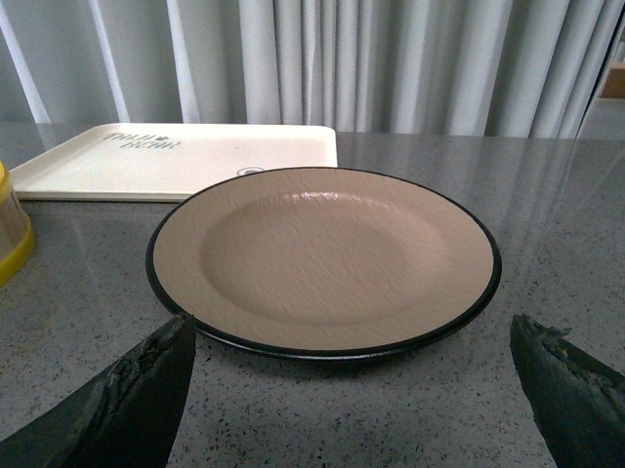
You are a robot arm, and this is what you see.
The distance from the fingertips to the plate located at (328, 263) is 7.3 inches.
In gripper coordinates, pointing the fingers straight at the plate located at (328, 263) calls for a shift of 0.1 inches to the right and 3.5 inches down.
